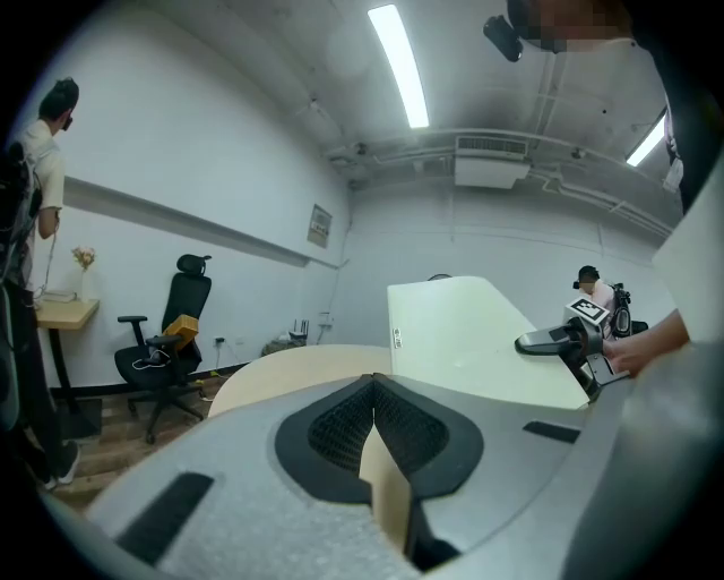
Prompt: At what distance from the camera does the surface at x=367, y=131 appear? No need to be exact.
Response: 179cm.

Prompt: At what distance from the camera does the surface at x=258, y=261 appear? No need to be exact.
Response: 167cm.

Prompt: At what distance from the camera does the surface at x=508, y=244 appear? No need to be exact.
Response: 195cm.

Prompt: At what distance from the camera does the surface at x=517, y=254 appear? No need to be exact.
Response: 190cm.

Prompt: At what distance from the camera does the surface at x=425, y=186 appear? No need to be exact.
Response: 244cm.

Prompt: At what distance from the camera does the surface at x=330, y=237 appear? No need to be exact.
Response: 256cm.

